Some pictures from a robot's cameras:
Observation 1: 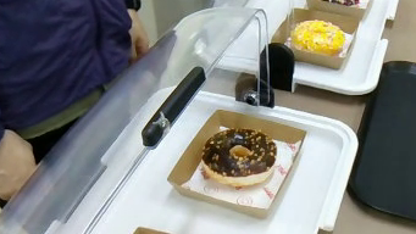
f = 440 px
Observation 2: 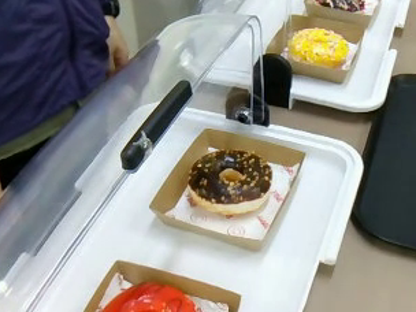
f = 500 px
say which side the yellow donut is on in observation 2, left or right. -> right
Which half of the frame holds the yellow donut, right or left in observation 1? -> right
